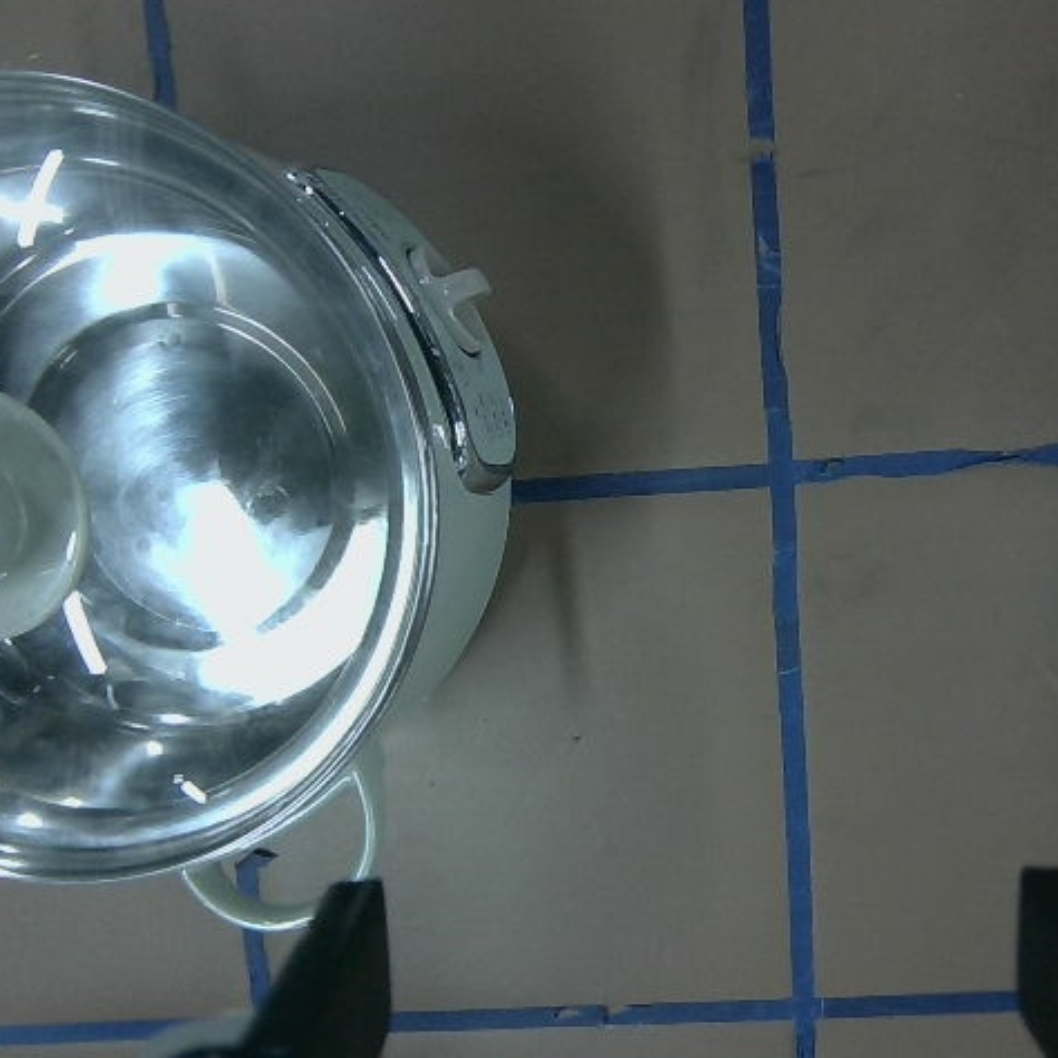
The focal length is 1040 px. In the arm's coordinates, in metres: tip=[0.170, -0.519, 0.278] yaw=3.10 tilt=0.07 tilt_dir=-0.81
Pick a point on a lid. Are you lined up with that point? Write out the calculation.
Lid: at (164, 454)
Where the gripper would land: (684, 618)
Gap right in the picture ≈ -0.194 m
Gap up in the picture ≈ 0.074 m
Picture right, in the arm's axes = (cos(yaw), sin(yaw)) = (cos(3.10), sin(3.10)) = (-0.999, 0.042)
Picture up, in the arm's axes = (-sin(yaw), cos(yaw)) = (-0.042, -0.999)
Move = gap right × picture right + gap up × picture up = -0.194 × (-0.999, 0.042) + 0.074 × (-0.042, -0.999) = (0.191, -0.082) m
Goal = tip + move = (0.170, -0.519) + (0.191, -0.082) = (0.361, -0.601) m
Length of the move = √(0.191² + (-0.082)²) = 0.208 m
Lined up (within 0.02 m)? 0.208 ≥ 0.02, so no
